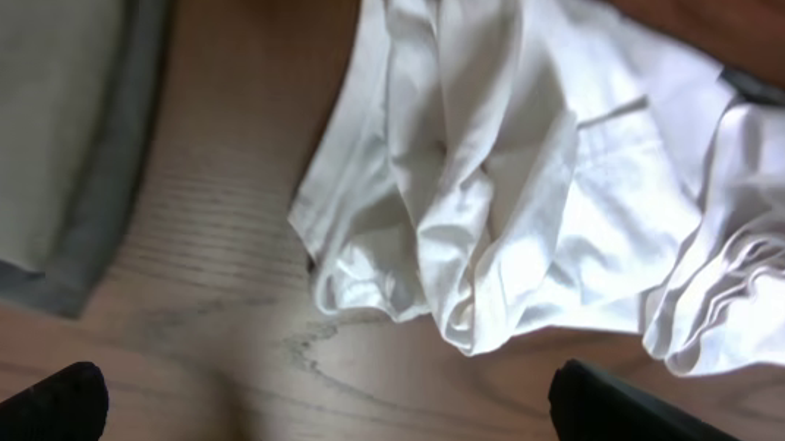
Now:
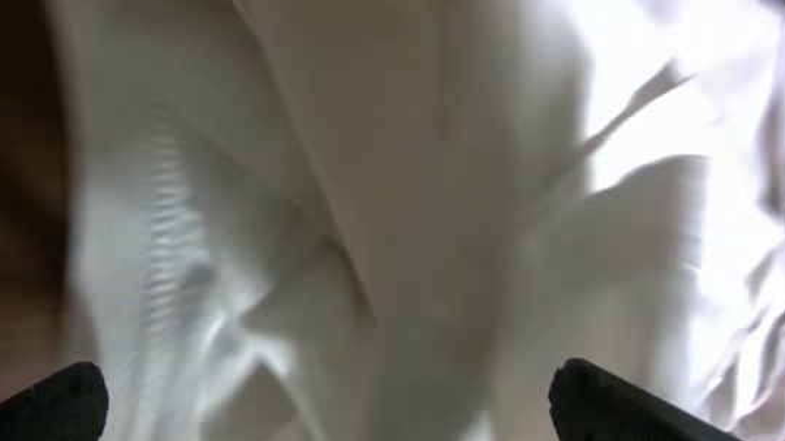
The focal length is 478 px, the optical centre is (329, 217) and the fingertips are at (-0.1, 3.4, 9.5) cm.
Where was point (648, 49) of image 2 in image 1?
[628, 89]
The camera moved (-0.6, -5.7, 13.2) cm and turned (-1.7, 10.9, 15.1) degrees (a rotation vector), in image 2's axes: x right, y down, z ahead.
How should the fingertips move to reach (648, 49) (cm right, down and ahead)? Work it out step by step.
Match in image 1: (628, 89)
Lens distortion: small
With the camera's turn undone = (628, 89) rotated by (1.7, -10.9, -15.1) degrees = (476, 29)
Disparity in x = 476 - 648 = -172 px
Pixels from centre = 476 - 329 = 147 px
Depth = (focal length * move right - pixels from centre * move ahead) / disparity = (478 * (-0.6) - 147 * 13.2) / (-172) = (-286.8 - 1940.4) / (-172) = -2227.2 / (-172) = 12.9 cm
Right of the camera = (x - centre x) * depth / focal length = (648 - 329) * 12.9 / 478 = 8.6 cm
Down from the camera = (y - centre y) * depth / focal length = (49 - 217) * 12.9 / 478 = -4.5 cm
Offset = (right, down, depth) - fingertips = (8.6, -4.5, 12.9) - (-0.1, 3.4, 9.5) = (8.7, -7.9, 3.4) cm
Between the fingers? no
